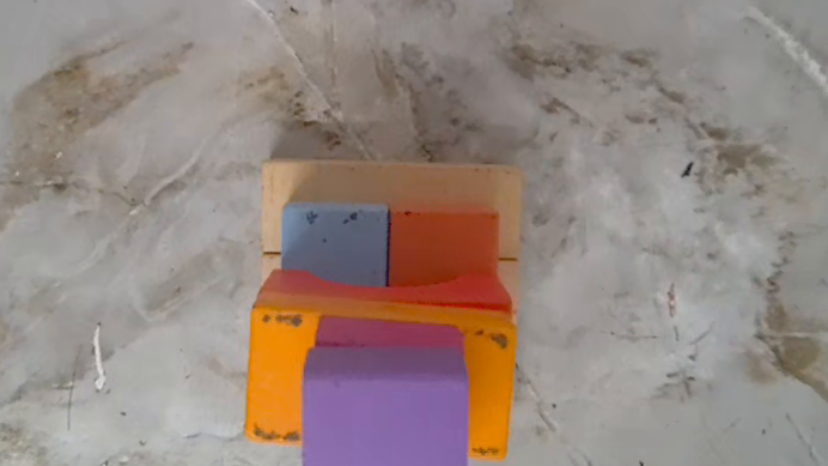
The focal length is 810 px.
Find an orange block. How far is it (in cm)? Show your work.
Position in the image: (443, 241)
Edge pixels: (389, 246), (498, 249)
Span in the image = sqrt((498 - 389)^2 + (249 - 246)^2) = 109 px
Real span ≈ 2.9 cm
Distance = focal length * real span / span in the image = 810 * 2.9 / 109 = 21.6 cm
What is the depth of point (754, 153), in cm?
24.5
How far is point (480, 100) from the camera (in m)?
0.24
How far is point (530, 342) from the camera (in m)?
0.25
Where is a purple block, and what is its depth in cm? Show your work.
Position in the image: (387, 401)
Edge pixels: (303, 427), (468, 427)
Span in the image = 468 - 303 = 165 px
Real span ≈ 2.9 cm
Distance = focal length * real span / span in the image = 810 * 2.9 / 165 = 14.2 cm
